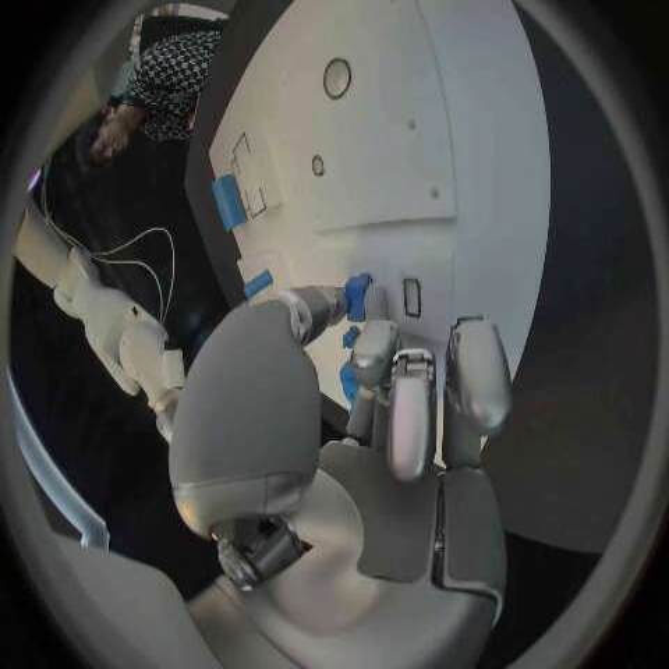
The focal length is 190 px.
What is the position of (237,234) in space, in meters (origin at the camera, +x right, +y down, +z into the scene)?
(-0.167, -0.133, 0.272)

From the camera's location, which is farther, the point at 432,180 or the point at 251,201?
the point at 251,201

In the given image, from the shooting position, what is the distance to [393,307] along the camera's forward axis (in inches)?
5.31

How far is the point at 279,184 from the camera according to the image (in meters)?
0.156

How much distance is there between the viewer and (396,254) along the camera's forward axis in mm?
117

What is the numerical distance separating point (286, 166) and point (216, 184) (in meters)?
0.130

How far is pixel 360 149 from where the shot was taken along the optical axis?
9.2 centimetres

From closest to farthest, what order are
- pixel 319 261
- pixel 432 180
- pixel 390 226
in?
pixel 432 180 < pixel 390 226 < pixel 319 261

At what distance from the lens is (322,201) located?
130mm

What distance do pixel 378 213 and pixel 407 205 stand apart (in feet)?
0.066

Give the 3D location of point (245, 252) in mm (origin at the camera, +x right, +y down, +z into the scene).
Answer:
(-151, -107, 277)

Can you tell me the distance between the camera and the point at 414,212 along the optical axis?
92mm

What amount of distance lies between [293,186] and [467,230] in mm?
141

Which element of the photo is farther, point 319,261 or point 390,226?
point 319,261

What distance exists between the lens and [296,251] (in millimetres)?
186

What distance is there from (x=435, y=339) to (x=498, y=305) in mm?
47

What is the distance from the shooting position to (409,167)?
0.082 metres

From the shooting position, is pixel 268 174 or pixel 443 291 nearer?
pixel 443 291

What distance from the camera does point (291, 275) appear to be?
0.210 m

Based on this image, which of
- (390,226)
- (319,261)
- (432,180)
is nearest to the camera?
(432,180)

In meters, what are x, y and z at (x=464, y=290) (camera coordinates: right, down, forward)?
(0.077, -0.021, 0.098)

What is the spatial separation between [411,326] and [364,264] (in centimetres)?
5.1

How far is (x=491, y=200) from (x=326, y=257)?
0.422ft
